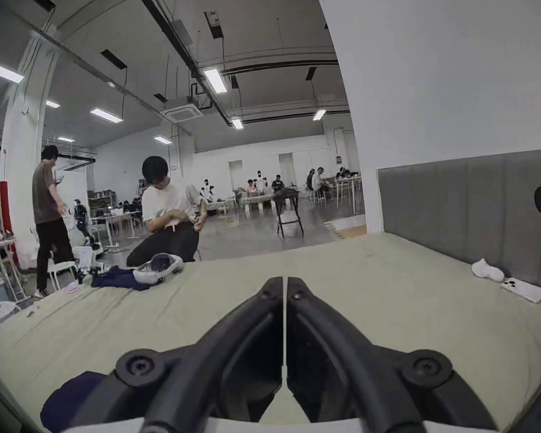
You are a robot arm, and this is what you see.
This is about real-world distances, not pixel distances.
The vector from the spot at x=189, y=237 to the spot at x=368, y=53 has a length of 5.8 feet.
The vector from the spot at x=391, y=172 to the spot at x=295, y=52 has a length of 19.9 feet.
The vector from the spot at x=243, y=188 to the spot at x=348, y=140 has a length of 15.0 feet.
